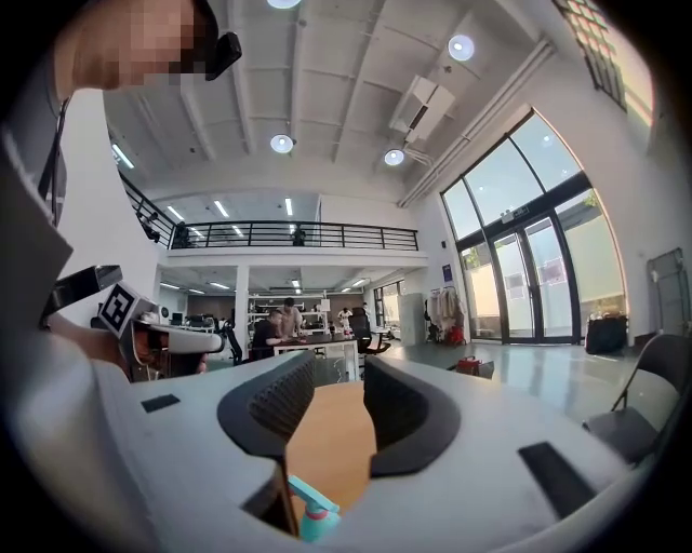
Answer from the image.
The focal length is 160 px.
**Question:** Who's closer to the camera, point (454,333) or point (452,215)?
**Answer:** point (454,333)

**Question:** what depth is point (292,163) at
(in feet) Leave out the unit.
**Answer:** 14.3

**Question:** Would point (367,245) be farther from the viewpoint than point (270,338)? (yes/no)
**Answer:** Yes.

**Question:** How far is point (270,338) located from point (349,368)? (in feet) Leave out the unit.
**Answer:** 4.9

